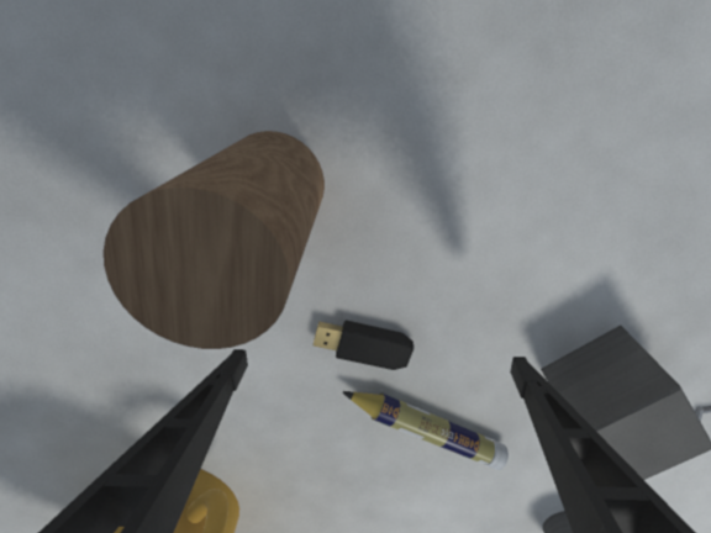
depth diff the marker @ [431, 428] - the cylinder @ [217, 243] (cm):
12.2
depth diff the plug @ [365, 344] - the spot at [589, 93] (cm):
4.4
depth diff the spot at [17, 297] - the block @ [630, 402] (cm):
3.5
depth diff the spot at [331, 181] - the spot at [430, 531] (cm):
-10.3
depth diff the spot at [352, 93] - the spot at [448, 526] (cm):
-11.6
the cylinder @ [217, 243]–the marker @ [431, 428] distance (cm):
16.8
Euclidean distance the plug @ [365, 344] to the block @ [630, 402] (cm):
11.7
